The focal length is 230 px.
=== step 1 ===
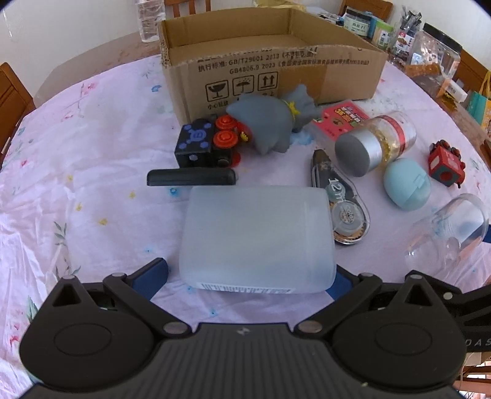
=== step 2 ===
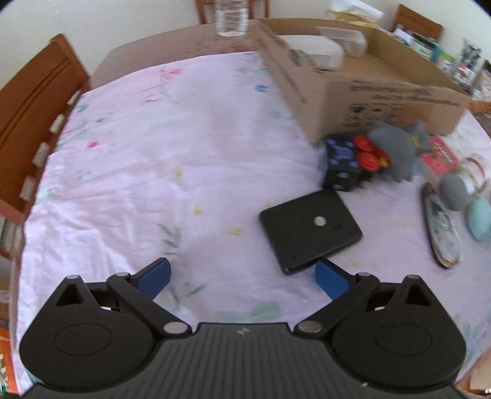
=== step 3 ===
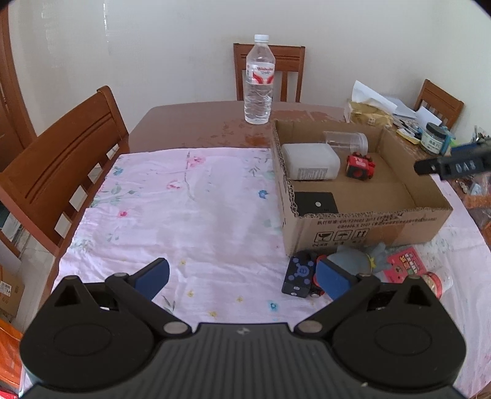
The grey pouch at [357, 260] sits 22.0 cm from the camera.
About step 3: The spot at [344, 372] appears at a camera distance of 4.0 cm.
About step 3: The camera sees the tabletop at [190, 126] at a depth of 52.8 cm.
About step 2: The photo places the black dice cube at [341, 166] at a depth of 16.1 cm.
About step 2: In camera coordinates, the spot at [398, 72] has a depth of 28.5 cm.
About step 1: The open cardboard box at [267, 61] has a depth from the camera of 16.9 cm.
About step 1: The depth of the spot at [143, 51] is 35.0 cm.
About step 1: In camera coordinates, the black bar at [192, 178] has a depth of 13.0 cm.
